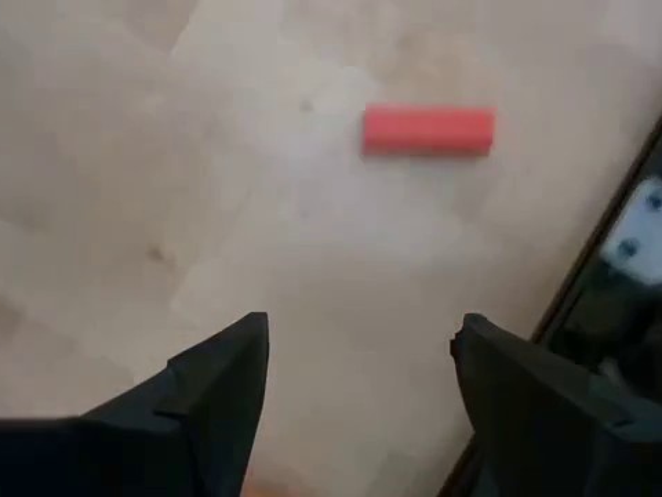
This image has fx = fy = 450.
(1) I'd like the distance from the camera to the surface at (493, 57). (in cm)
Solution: 27.7 cm
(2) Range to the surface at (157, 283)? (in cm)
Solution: 27.7 cm
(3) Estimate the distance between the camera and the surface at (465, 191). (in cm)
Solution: 27.6 cm
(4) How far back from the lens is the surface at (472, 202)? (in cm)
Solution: 27.6 cm
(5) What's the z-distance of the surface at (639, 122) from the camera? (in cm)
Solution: 27.6 cm
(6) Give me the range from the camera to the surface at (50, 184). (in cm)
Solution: 27.8 cm
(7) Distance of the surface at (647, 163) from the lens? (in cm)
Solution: 25.9 cm
